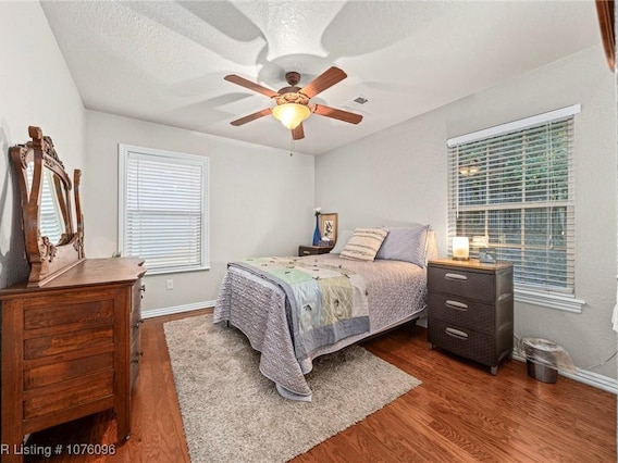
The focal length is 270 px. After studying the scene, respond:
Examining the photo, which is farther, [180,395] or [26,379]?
[180,395]

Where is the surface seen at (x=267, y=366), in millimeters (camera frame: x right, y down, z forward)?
(-304, 959, 1882)

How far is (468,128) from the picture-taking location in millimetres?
2810

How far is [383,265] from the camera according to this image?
2.75 meters

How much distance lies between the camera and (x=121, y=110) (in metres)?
2.90

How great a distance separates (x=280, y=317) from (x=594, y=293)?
2.33 metres

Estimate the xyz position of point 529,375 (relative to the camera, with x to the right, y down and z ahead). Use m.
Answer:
(1.69, 1.11, 2.17)

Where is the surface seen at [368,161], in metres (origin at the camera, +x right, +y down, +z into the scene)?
(0.84, -1.01, 3.91)

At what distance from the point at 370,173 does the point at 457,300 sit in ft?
6.95

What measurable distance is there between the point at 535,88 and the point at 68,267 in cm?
385

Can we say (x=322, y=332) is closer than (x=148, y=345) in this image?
Yes

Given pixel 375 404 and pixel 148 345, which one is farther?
pixel 148 345

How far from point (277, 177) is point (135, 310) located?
10.2ft

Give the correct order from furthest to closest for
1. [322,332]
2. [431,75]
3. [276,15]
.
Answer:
[431,75]
[322,332]
[276,15]

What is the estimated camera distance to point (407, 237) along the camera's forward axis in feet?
10.1

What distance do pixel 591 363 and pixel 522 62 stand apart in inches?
93.4

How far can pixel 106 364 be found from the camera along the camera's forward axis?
52.3 inches

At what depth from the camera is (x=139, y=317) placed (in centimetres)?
199

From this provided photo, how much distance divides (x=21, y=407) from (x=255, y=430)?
111 centimetres

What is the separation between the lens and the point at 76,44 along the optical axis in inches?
73.0

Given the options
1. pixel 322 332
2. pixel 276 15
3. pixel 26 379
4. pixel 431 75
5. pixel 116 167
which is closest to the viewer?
pixel 26 379

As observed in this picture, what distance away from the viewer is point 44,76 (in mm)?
1645

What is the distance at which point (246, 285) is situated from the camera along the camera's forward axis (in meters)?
2.45
